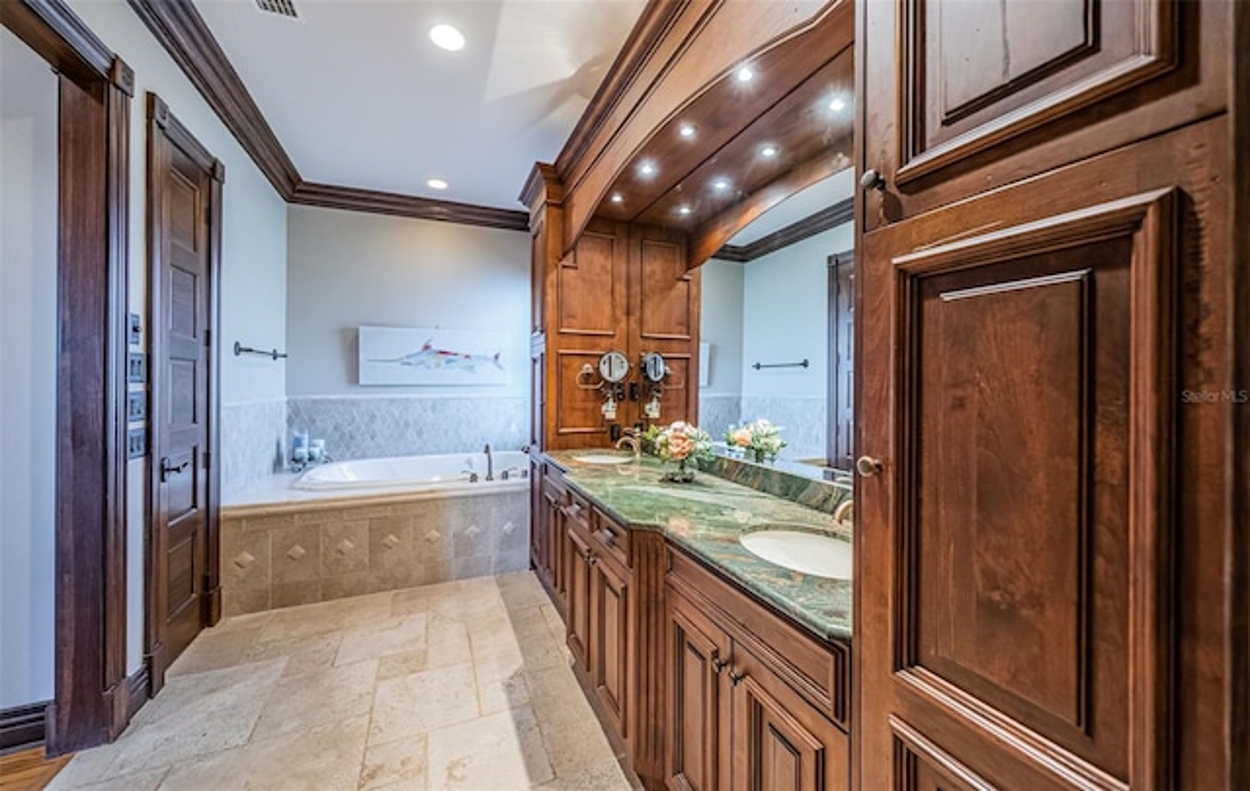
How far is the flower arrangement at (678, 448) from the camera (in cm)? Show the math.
Opposite edges: (681, 420), (681, 483)
True size: about 27.6 cm
Size in pixels = 483 - 420 = 63 px
Focal length: about 500 px
Distance = focal length * true size / size in pixels = 500 * 27.6 / 63 = 219.0 cm
